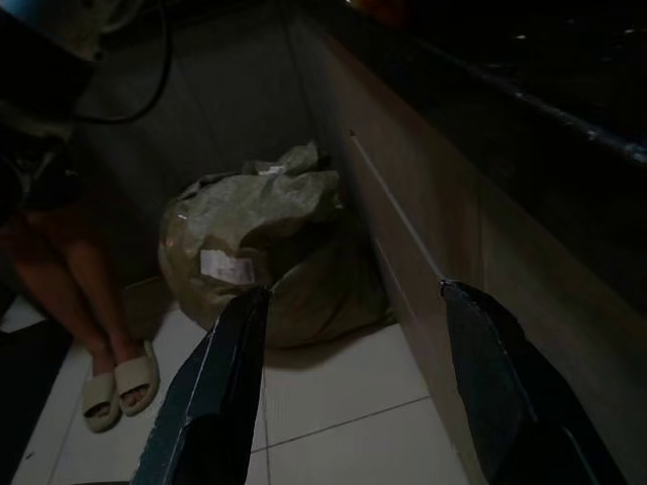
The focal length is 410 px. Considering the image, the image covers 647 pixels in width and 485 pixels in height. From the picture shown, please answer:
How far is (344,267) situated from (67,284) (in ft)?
2.500

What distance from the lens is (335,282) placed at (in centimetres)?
99.8

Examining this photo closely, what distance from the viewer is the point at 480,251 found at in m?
0.280

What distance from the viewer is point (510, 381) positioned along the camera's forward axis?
0.073 meters

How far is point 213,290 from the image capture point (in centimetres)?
93.8

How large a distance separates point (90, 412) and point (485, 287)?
1191 mm

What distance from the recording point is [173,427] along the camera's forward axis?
0.064 m

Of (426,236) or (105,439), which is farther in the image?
(105,439)

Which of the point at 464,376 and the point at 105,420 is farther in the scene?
the point at 105,420

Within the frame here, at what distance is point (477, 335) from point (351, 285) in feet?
3.073

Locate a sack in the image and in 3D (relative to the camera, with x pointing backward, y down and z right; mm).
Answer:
[269,243], at (-891, 20, -113)

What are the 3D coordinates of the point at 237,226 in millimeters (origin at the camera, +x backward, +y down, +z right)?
(-877, -15, -181)

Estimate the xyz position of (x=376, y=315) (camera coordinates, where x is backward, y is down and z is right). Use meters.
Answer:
(-1.052, 0.212, 0.142)

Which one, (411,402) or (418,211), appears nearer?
(418,211)

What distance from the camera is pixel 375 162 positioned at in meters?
0.586

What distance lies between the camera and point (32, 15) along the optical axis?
0.192 meters

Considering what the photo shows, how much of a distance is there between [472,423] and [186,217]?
944 millimetres

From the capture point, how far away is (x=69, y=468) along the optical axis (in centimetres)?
102.8
